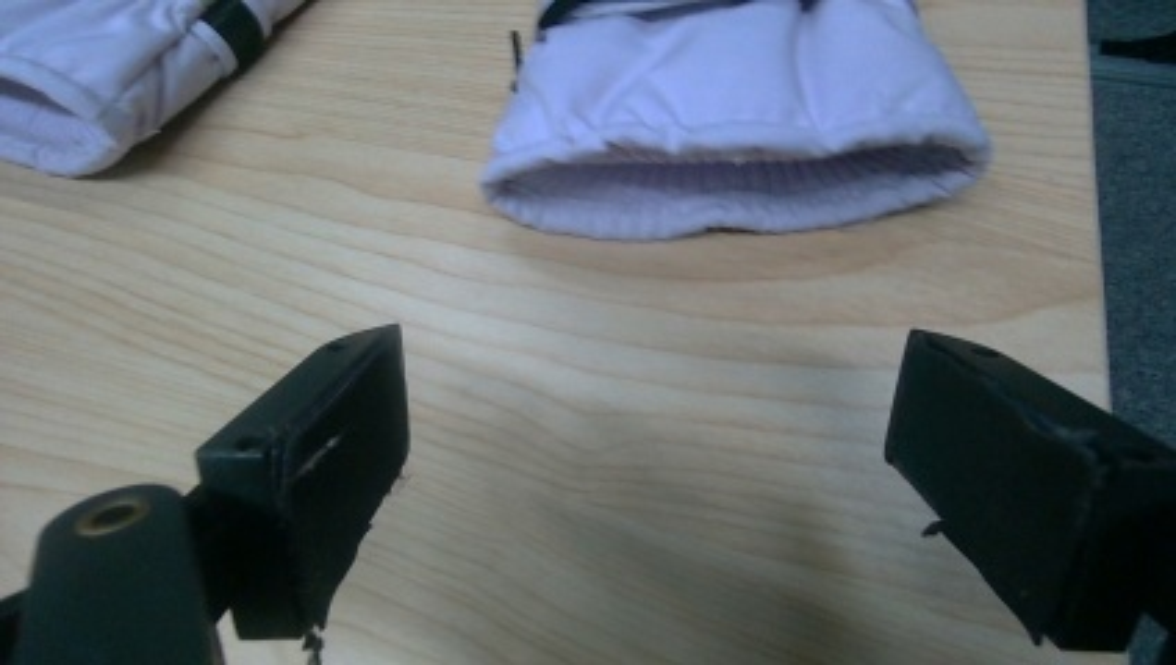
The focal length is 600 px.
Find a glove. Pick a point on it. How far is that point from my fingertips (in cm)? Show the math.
Where the fingertips would meet: pixel (634, 378), depth ≈ 11.2 cm
Glove: pixel (769, 117), depth ≈ 12.9 cm
Forward = object depth − fingertip depth = 12.9 − 11.2 = 1.7 cm
Right of the fingertips ≈ 3.1 cm
Down from the fingertips ≈ -5.5 cm
Distance = √(forward² + right² + down²) = √(1.7² + 3.1² + (-5.5)²) = 6.5 cm
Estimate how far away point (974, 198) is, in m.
0.152
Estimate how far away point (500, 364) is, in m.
0.147
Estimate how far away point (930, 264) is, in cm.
14.5
